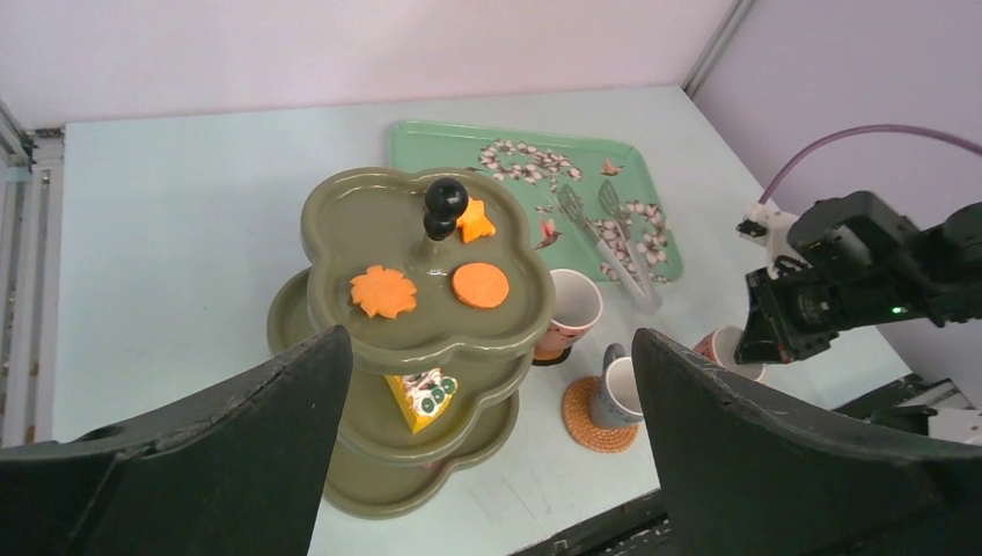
> Along the gripper's pointing direction, how far is the fingertip plane from the round orange pastry @ [478, 280]? Reply in plain English.
The remaining forward travel before the fingers are even with the round orange pastry @ [478, 280] is 15.8 cm.
> Which direction and how far sideways to align the fingertips with the round orange pastry @ [478, 280]? Reply in plain English.
The off-center distance of the round orange pastry @ [478, 280] from the gripper centerline is 0.9 cm to the left.
> The yellow-orange pastry @ [424, 390] is to the right of the end effector, true? True or false?
false
> what's the forward distance to the yellow-orange pastry @ [424, 390] from the fingertips along the tool axis
Reply in plain English.
Measured along the approach axis, the fingertips are short of the yellow-orange pastry @ [424, 390] by 10.5 cm.
